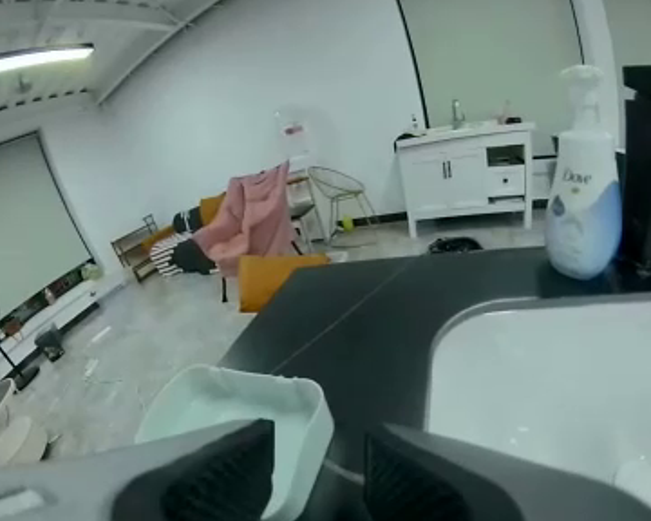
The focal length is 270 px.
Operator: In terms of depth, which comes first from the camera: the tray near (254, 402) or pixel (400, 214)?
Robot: the tray near (254, 402)
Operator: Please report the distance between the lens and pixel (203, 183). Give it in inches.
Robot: roughly 127.0 in
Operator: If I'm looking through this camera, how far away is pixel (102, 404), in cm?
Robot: roughly 127.2 cm
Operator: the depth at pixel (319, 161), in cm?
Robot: roughly 269.5 cm
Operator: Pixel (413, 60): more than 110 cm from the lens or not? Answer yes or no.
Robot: yes
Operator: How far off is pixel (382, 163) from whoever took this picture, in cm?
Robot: roughly 252.3 cm
